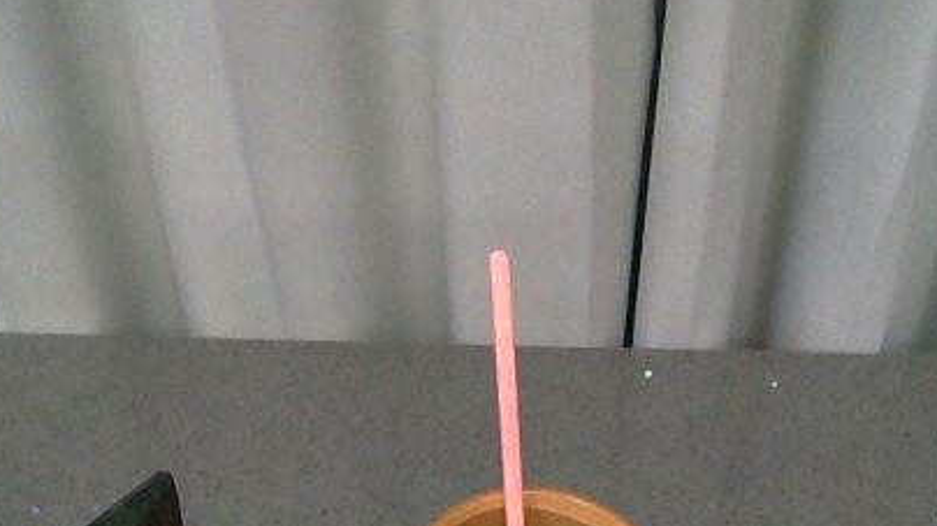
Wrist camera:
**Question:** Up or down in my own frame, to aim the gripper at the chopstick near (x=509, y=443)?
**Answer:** down

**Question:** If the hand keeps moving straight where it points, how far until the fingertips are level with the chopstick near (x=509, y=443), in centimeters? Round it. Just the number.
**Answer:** 17

